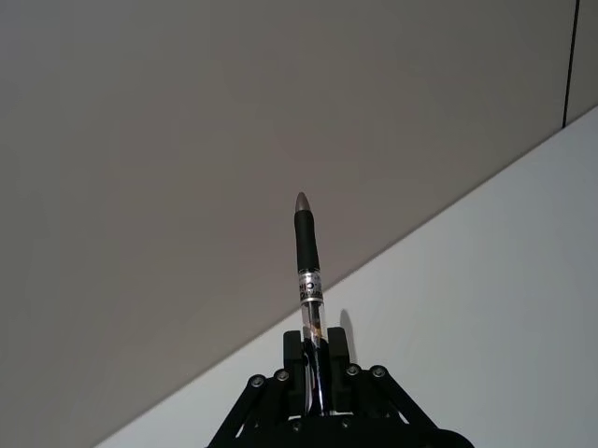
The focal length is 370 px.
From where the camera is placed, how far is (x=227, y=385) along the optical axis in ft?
1.10

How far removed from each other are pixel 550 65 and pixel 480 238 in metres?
0.20

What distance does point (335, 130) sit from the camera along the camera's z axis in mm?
296

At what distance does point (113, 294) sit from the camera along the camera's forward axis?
0.28 meters

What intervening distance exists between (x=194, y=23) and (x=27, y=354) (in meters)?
0.27

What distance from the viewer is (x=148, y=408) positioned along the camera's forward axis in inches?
13.74

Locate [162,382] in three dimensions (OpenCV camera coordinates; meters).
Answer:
(-0.131, 0.151, 0.351)

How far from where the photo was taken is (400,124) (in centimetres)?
32.7

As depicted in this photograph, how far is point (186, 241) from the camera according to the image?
11.30 inches

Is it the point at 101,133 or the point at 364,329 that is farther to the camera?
the point at 364,329

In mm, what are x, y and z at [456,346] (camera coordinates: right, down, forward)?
(131, 100, 303)

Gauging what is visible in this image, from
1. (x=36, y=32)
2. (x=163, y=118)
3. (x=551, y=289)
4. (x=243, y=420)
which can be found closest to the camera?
(x=243, y=420)

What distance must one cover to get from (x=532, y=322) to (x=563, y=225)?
11.9cm

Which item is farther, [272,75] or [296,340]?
[272,75]

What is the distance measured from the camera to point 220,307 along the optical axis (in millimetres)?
341

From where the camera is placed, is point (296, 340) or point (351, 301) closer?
point (296, 340)

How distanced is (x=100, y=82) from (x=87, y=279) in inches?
5.57

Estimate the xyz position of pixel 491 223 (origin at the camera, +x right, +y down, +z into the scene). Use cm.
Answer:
(19.7, -0.2, 37.1)

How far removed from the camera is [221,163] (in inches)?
10.43

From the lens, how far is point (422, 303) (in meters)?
0.33

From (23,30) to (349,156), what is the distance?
230 millimetres

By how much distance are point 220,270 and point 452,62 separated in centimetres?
27.1

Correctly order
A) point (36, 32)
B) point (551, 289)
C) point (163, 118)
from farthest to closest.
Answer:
point (551, 289) > point (163, 118) > point (36, 32)
